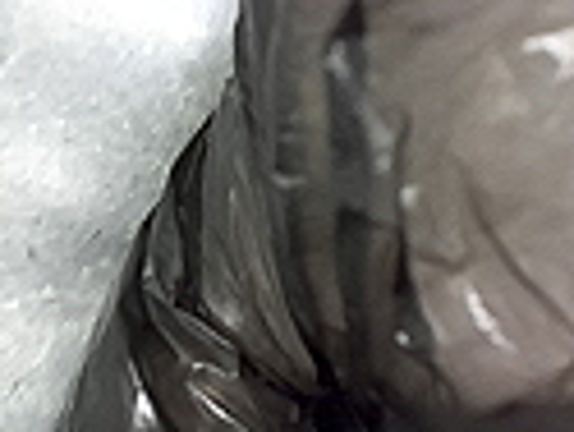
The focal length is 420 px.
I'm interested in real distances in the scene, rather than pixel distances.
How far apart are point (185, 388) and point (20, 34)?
0.137m

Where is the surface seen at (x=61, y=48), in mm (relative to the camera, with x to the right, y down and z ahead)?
(-83, -62, 152)

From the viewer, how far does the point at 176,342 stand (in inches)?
5.61

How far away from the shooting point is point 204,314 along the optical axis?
140mm

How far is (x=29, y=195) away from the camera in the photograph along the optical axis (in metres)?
0.149

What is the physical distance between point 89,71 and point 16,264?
0.076 meters

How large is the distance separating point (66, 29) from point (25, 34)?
0.014 meters

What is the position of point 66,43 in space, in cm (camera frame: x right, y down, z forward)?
(-8.1, -6.4, 15.2)

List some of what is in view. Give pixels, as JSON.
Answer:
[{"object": "trash bag", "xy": [516, 232]}]

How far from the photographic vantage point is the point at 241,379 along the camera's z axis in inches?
5.27

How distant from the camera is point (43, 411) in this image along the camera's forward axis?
0.149 meters

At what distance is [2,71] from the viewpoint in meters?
0.145

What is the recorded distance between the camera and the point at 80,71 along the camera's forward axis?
15.4 cm

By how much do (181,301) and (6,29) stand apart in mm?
114

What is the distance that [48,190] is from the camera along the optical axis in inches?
5.94
